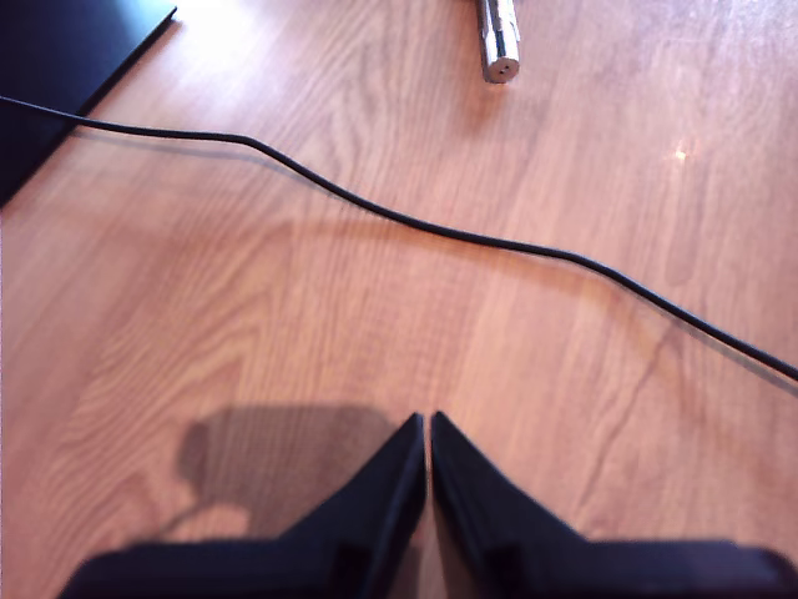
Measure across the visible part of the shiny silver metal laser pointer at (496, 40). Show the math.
Real size ≈ 1.8 cm
Endpoints: (484, 42), (519, 37)
Apparent size = √((519 - 484)² + (42 - 37)²) = 35 px
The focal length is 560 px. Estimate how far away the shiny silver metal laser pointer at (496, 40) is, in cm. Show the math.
Depth = focal length · real size / apparent size = 560 · 1.8 / 35 = 28.8 cm
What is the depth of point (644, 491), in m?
0.216
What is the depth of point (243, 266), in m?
0.274
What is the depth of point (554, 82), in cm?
30.9
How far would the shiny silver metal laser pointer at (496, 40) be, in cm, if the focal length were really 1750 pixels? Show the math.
Depth = focal length · real size / apparent size = 1750 · 1.8 / 35 = 90.0 cm
